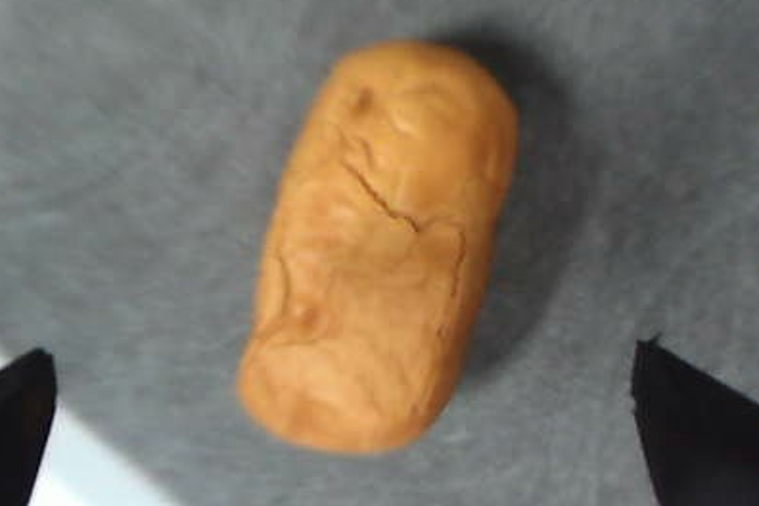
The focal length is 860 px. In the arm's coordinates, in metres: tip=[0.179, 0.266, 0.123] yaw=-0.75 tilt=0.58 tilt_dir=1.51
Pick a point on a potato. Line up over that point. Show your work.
Potato: pixel (380, 246)
Where the gripper would land: (445, 335)
Error right in the picture ≈ -0.012 m
Error up in the picture ≈ 0.017 m
Picture right, in the arm's axes = (cos(yaw), sin(yaw)) = (cos(-0.75), sin(-0.75)) = (0.732, -0.682)
Picture up, in the arm's axes = (-sin(yaw), cos(yaw)) = (0.682, 0.732)
Move = error right × picture right + error up × picture up = -0.012 × (0.732, -0.682) + 0.017 × (0.682, 0.732) = (0.003, 0.021) m
New position = tip + move = (0.179, 0.266) + (0.003, 0.021) = (0.182, 0.287) m
Length of the move = √(0.003² + 0.021²) = 0.021 m
Lined up to begin with (within 0.02 m)? 0.021 ≥ 0.02, so no
